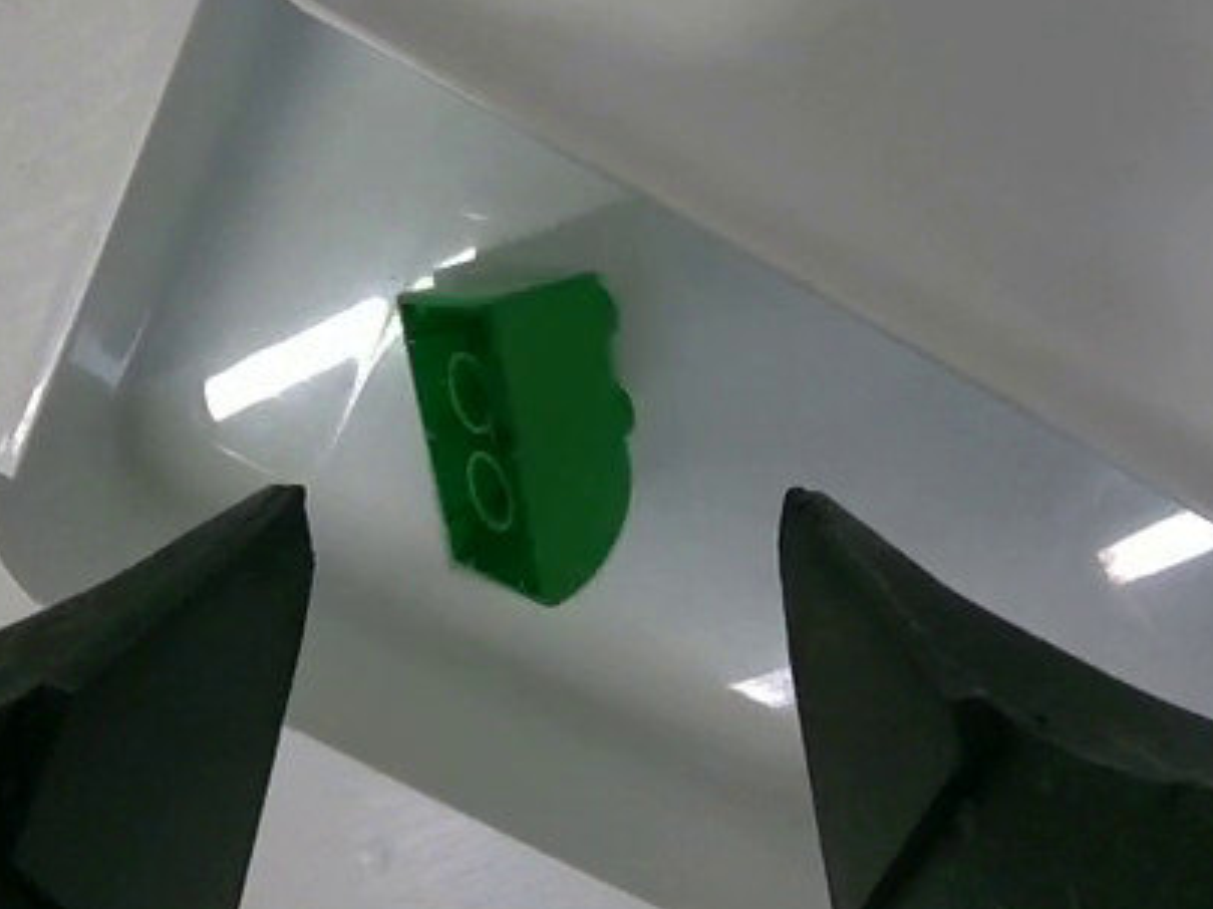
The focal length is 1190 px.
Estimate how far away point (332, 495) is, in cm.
21.6
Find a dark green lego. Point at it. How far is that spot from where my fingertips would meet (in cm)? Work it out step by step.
Where the fingertips would meet: pixel (540, 520), depth ≈ 14.9 cm
Dark green lego: pixel (522, 404), depth ≈ 18.0 cm
Ahead = object depth - fingertip depth = 18.0 - 14.9 = 3.1 cm
Right of the fingertips ≈ -0.4 cm
Down from the fingertips ≈ -1.3 cm
Straight-line distance = √(ahead² + right² + down²) = √(3.1² + (-0.4)² + (-1.3)²) = 3.4 cm
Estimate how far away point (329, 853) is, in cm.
23.4
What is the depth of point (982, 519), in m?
0.206
